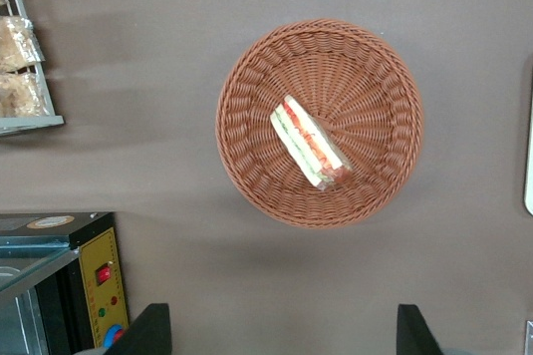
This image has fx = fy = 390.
Measured in the wrist cam image, the sandwich's vertical distance from the end effector's aim line is 5.2 centimeters up.
The left/right displacement of the sandwich relative to the tool tip is 0.7 centimeters to the right.
In camera coordinates, the sandwich has a depth of 50.9 centimeters.
